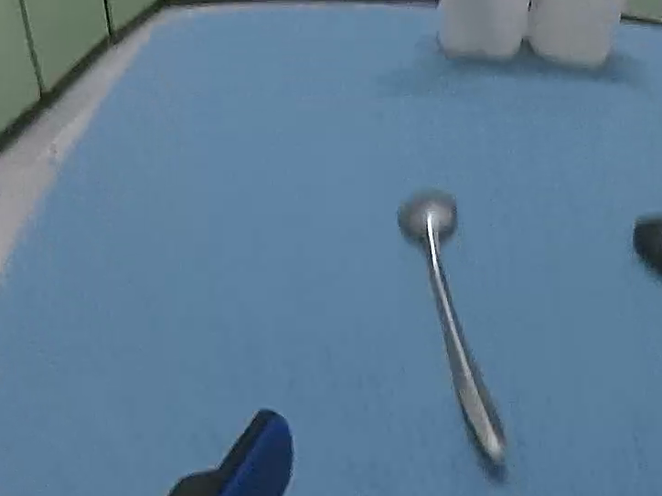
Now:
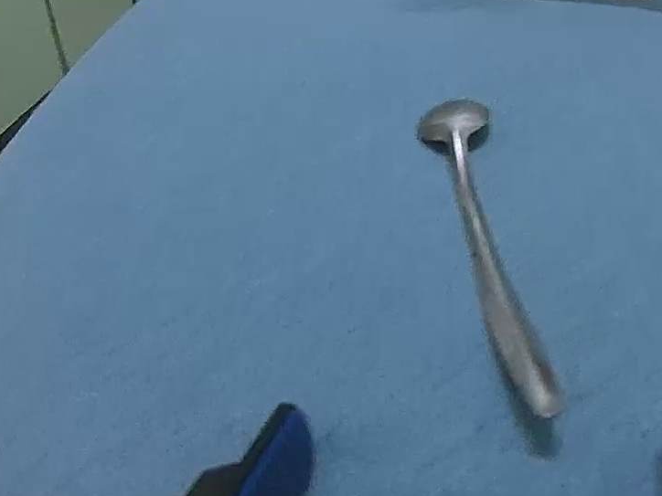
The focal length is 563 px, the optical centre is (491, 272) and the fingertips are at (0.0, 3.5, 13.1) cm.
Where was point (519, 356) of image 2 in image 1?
[479, 414]
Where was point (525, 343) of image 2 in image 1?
[483, 406]
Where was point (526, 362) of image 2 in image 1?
[484, 419]
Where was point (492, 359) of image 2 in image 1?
[459, 416]
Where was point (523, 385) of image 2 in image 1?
[481, 435]
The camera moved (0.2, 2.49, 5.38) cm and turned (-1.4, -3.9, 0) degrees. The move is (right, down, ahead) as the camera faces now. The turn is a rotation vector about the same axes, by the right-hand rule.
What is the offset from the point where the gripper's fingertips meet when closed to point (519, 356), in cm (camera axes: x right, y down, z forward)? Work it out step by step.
Match in image 1: (479, 414)
Lens distortion: too large to triangulate
Depth ≈ 13.7 cm
Right of the camera = (x - centre x) · depth / focal length = (519 - 491) · 13.7 / 563 = 0.7 cm
Down from the camera = (y - centre y) · depth / focal length = (356 - 272) · 13.7 / 563 = 2.0 cm
Offset = (right, down, depth) - fingertips = (0.7, 2.0, 13.7) - (0.0, 3.5, 13.1) = (0.7, -1.5, 0.6) cm
If I closed now, would that point be between the fingertips? maybe
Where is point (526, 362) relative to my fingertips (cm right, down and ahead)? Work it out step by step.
Match in image 1: (484, 419)
Lens distortion: too large to triangulate
Depth ≈ 13.5 cm
Right of the camera = (x - centre x) · depth / focal length = (526 - 491) · 13.5 / 563 = 0.8 cm
Down from the camera = (y - centre y) · depth / focal length = (362 - 272) · 13.5 / 563 = 2.2 cm
Offset = (right, down, depth) - fingertips = (0.8, 2.2, 13.5) - (0.0, 3.5, 13.1) = (0.8, -1.3, 0.4) cm
If I closed now, would that point be between the fingertips? maybe
